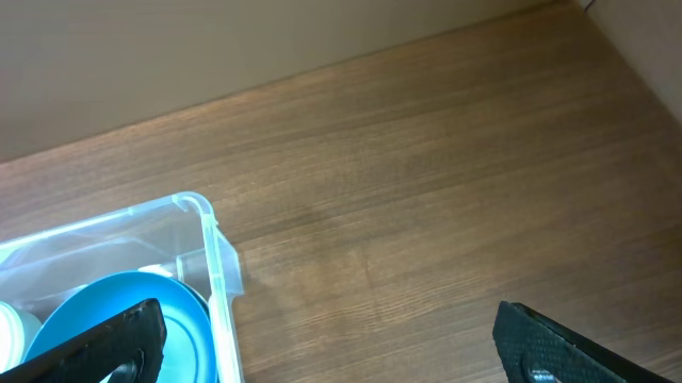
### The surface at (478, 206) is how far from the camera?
449 mm

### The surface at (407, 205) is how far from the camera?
454 mm

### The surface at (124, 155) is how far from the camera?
500 mm

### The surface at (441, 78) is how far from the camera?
530 mm

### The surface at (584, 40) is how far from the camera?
546 mm

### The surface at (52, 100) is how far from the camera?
441 mm

